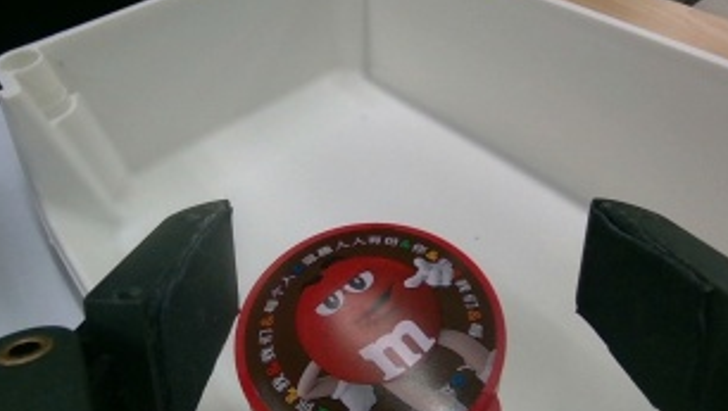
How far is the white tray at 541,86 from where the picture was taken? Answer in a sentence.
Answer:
From the look of it, the white tray at 541,86 is 23.0 centimeters from the camera.
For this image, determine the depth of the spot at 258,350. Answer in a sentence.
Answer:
The picture puts the spot at 258,350 at a depth of 11.8 centimeters.
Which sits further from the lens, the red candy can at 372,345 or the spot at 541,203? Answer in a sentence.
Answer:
Comparing the spot at 541,203 with the red candy can at 372,345, the object at greater depth is the spot at 541,203.
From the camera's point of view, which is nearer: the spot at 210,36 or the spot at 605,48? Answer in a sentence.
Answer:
In the comparison between the spot at 210,36 and the spot at 605,48, the closer to the camera is the spot at 605,48.
